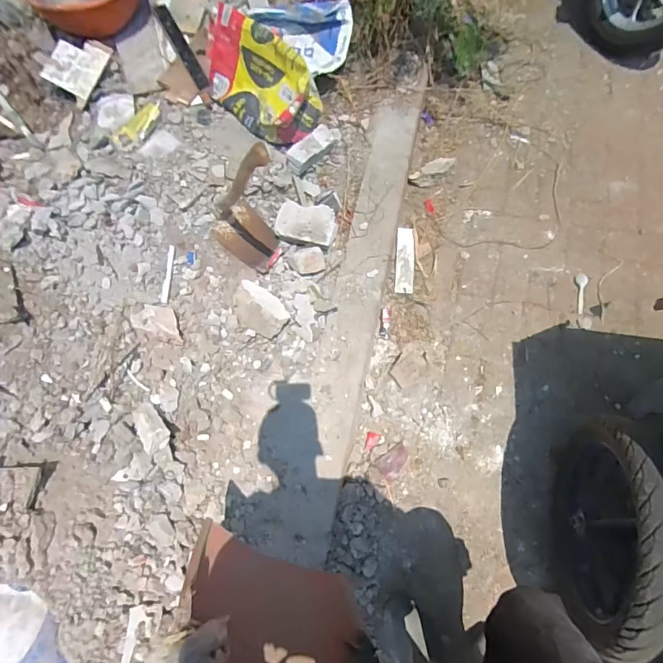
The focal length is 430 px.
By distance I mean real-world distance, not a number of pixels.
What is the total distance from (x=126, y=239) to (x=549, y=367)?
1429 millimetres

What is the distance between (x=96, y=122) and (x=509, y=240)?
1.543 meters

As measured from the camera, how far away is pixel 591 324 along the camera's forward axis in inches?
53.08

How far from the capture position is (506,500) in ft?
4.002

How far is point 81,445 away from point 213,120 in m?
1.188

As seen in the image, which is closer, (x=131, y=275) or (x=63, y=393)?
(x=63, y=393)

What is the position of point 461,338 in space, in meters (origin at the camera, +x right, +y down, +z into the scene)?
(0.424, 0.022, 1.402)

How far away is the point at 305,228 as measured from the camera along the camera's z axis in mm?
1416

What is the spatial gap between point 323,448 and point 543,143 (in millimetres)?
1372

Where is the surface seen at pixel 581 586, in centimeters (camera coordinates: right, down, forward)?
(58.1, 59.3, 99.8)

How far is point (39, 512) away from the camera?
103.4 centimetres

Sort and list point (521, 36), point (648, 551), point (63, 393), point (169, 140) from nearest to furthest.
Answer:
point (648, 551)
point (63, 393)
point (169, 140)
point (521, 36)

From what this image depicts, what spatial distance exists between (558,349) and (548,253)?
1.116ft

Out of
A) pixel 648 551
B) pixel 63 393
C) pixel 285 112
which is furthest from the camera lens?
pixel 285 112

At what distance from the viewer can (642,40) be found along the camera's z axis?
5.562ft

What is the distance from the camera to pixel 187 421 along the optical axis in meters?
1.274

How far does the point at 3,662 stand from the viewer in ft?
3.097

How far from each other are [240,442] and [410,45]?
157.6cm

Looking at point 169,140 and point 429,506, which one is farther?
point 169,140

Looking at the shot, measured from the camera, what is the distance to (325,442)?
1.230 meters

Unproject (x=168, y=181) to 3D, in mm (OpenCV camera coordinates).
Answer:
(-572, -526, 1513)

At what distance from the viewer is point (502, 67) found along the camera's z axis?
1.764m
